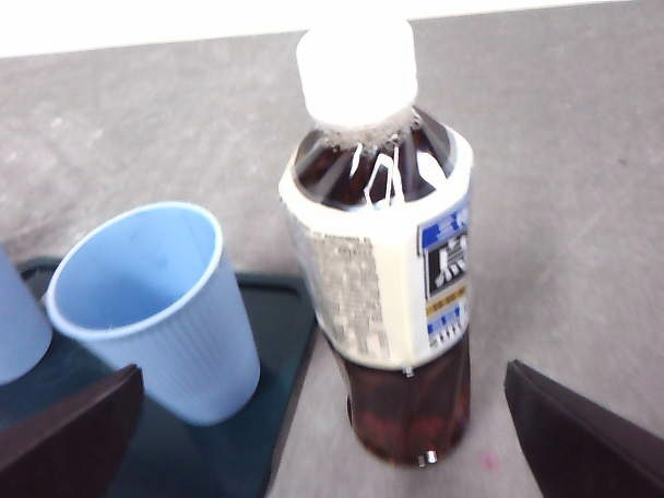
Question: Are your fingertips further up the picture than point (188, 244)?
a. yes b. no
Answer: b.

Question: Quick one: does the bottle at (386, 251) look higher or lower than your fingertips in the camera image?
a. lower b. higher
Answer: b.

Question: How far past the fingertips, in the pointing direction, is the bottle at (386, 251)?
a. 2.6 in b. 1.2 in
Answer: b.

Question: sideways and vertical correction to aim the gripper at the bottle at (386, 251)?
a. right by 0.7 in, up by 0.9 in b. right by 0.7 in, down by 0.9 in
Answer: a.

